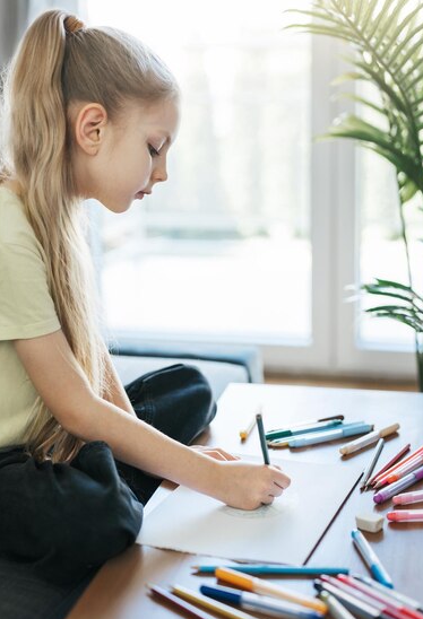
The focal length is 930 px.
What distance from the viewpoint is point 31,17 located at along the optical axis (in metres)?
2.75

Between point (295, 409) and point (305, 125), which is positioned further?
point (305, 125)

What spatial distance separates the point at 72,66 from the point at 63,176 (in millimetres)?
168

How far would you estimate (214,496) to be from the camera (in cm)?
120

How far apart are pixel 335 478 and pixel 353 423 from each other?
0.21 metres

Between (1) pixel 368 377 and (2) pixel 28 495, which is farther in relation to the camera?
(1) pixel 368 377

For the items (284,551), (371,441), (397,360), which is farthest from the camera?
(397,360)

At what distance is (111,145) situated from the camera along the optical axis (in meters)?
1.42

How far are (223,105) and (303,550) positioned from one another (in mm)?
2488

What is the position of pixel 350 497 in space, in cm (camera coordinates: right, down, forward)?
(18, 24, 120)

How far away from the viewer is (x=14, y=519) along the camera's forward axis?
1.12 m

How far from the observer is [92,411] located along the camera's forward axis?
1.30m

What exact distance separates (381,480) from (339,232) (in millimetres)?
1918

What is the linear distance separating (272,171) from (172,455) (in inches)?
87.6

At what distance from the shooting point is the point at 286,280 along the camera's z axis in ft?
11.7

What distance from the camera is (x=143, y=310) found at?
357 centimetres

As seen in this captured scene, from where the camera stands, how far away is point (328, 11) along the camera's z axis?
2.20 metres

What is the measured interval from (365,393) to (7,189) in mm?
705

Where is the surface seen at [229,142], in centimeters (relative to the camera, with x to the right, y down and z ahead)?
(6, -61, 337)

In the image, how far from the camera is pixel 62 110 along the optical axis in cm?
139

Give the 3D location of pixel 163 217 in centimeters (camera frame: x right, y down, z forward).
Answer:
(-19, -36, 357)

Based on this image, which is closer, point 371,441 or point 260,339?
point 371,441

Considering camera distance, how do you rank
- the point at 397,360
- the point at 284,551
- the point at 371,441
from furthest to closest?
the point at 397,360
the point at 371,441
the point at 284,551
